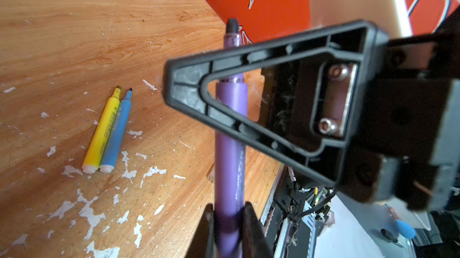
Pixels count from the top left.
If the camera fired its flash, would the yellow pen located at (x=102, y=131) catch more of that light than the purple pen located at (x=229, y=171)? Answer: no
If this photo were flipped horizontally, which side of the purple pen located at (x=229, y=171) would the yellow pen located at (x=102, y=131) appear on, right or left? Answer: right
Making a two-panel strip of the yellow pen located at (x=102, y=131) and the purple pen located at (x=229, y=171) arranged as they are in the photo, which panel goes on the right, the purple pen located at (x=229, y=171) or the yellow pen located at (x=102, y=131)? Answer: the purple pen
A laser rangefinder at the camera fires one pulse that strikes both the purple pen located at (x=229, y=171) and the yellow pen located at (x=102, y=131). Does the reflection off the purple pen located at (x=229, y=171) come back later? Answer: no
